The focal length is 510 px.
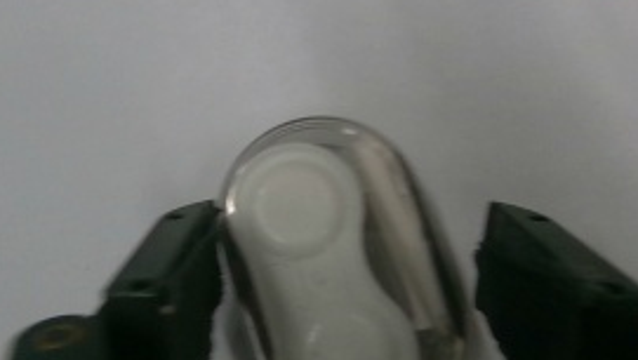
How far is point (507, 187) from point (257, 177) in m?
0.06

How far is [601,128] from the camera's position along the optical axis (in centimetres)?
12.4

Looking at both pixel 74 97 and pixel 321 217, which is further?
pixel 74 97

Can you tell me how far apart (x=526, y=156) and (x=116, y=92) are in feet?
0.33

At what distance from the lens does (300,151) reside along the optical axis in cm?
10.4

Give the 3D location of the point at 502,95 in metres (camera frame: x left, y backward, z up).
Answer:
(-0.044, -0.126, 0.020)

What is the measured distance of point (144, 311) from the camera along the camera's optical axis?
0.06 metres

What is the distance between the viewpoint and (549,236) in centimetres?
8.1

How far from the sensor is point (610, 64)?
0.13m

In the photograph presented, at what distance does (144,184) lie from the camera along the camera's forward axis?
121 millimetres

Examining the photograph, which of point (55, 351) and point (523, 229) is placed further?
point (523, 229)

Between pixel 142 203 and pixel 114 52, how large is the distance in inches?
1.57

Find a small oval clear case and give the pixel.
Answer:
(344, 281)

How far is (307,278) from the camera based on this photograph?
9.9 cm

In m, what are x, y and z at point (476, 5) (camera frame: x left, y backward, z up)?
(-0.039, -0.131, 0.043)

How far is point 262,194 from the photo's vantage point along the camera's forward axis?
10.3 centimetres

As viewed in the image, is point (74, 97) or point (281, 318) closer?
point (281, 318)

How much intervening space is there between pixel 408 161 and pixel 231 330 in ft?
0.19
